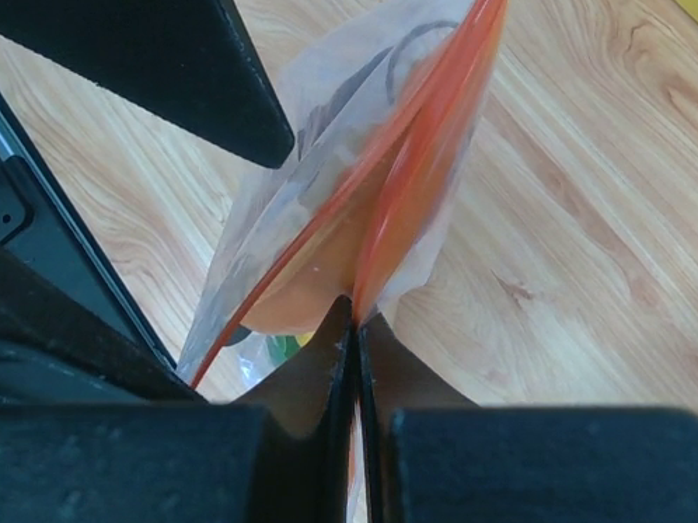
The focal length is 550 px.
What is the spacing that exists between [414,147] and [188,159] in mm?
292

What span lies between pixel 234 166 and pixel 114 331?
0.301 meters

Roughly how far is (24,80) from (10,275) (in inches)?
16.31

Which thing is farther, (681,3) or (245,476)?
(681,3)

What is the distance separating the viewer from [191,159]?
1.219ft

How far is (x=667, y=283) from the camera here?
31.8 centimetres

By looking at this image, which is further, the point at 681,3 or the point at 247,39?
the point at 681,3

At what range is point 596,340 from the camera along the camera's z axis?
0.322m

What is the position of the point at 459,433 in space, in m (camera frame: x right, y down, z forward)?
(0.007, 0.010, 0.033)

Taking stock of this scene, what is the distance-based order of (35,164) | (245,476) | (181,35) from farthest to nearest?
(35,164), (181,35), (245,476)

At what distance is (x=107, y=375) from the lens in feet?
0.245

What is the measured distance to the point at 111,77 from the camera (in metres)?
0.119

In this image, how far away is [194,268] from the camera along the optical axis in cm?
36.6

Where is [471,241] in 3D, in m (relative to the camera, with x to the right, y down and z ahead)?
(0.077, -0.012, 0.338)

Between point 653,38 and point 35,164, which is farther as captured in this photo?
point 35,164

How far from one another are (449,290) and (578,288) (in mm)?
77

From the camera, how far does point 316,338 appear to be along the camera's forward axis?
0.109 m

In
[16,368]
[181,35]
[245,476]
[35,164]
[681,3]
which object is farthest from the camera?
[35,164]

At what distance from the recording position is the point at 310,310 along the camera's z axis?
0.500 feet

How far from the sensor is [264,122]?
0.402 ft

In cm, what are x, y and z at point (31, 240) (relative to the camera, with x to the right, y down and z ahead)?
(-22.4, -1.5, 38.4)

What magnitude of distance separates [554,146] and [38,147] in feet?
1.176

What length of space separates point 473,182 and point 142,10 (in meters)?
0.265
